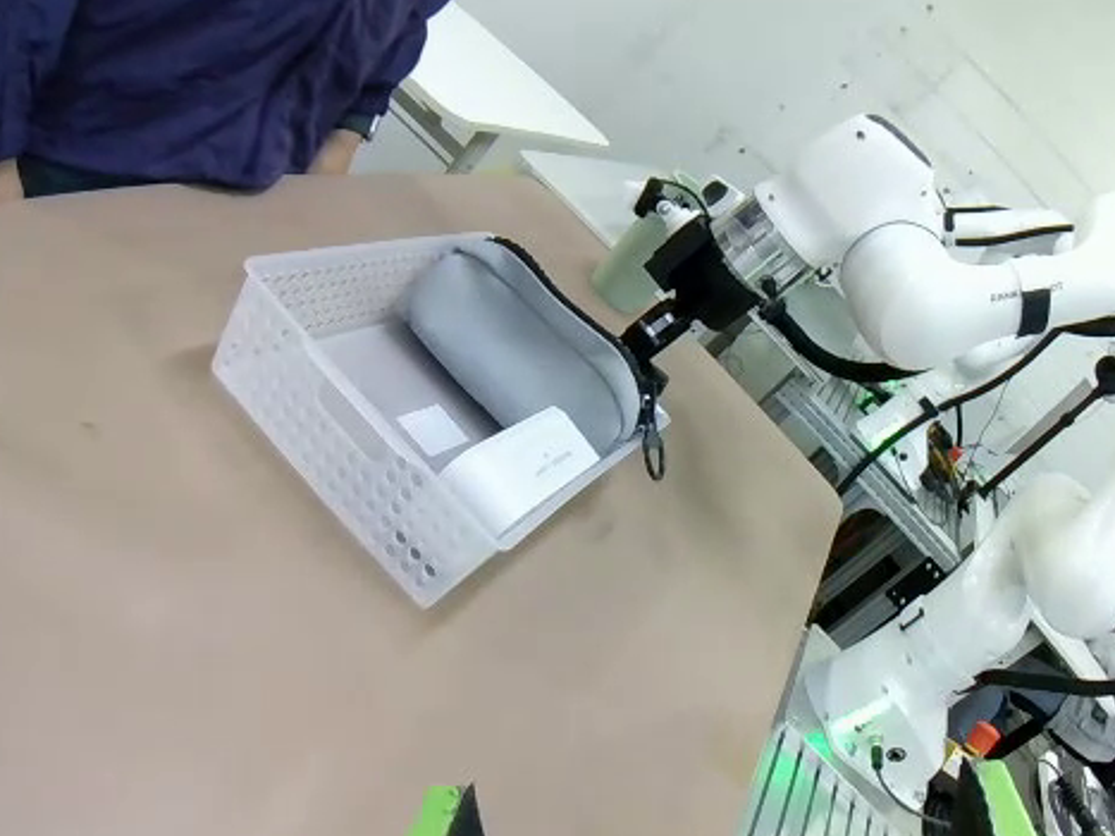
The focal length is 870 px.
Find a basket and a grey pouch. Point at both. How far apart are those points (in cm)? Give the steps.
Basket: pixel (335, 376), depth ≈ 41.8 cm
Grey pouch: pixel (490, 316), depth ≈ 61.1 cm
Difference across the image ≈ 8.9 cm
Depth difference = 61.1 - 41.8 = 19.3 cm
Total distance = √(difference across the image² + depth difference²) = √(8.9² + 19.3²) = 21.3 cm
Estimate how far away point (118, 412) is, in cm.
39.0
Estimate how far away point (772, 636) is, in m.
0.737
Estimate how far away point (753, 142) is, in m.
2.828
